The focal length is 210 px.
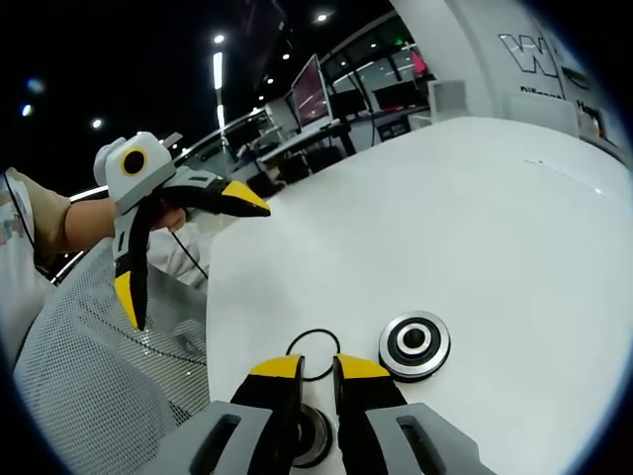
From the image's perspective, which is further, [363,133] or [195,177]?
[363,133]

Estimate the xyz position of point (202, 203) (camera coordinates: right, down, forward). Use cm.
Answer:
(-10.5, -4.3, 16.4)

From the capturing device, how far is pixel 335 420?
0.307 ft

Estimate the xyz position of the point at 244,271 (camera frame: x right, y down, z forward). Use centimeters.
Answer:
(-10.1, 2.8, 27.2)

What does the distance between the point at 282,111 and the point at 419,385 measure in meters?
5.015

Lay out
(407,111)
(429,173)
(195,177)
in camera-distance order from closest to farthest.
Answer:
(195,177), (429,173), (407,111)

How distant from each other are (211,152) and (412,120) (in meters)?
4.033

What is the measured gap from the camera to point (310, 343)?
0.481 ft

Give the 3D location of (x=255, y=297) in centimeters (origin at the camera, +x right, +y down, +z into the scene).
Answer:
(-6.9, 5.0, 21.8)

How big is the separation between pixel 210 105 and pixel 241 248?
422.7 cm

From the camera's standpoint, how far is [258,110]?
3.740 metres

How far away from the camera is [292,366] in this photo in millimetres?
97

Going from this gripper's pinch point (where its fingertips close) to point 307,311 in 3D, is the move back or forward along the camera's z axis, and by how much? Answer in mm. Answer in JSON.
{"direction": "forward", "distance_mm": 49}

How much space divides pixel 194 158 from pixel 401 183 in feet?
15.953

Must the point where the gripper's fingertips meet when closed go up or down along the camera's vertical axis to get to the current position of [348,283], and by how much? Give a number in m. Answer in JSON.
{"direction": "up", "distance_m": 0.033}

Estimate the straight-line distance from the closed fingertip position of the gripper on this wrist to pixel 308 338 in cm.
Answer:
2.9

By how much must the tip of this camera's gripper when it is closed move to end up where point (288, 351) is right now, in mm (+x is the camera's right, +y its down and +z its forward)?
(-28, 16, 22)

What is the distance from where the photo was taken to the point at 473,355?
0.289 ft

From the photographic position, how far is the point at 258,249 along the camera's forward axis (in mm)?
307

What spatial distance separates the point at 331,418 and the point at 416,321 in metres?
0.077

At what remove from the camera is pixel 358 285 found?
6.89 inches

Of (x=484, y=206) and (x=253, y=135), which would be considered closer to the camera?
(x=484, y=206)

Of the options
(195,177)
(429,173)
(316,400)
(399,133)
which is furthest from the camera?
(399,133)

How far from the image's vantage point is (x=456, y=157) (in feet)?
1.012

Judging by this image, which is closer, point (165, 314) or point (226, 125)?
point (165, 314)

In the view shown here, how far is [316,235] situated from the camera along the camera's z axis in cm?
27.1

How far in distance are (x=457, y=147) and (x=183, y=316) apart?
1.945 ft
